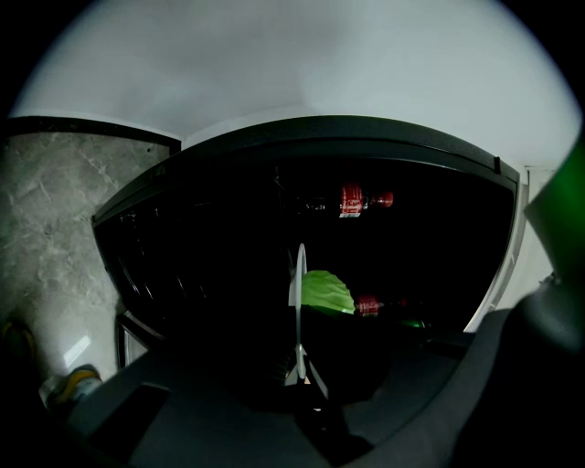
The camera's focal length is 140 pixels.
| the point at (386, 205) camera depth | 18 cm. |
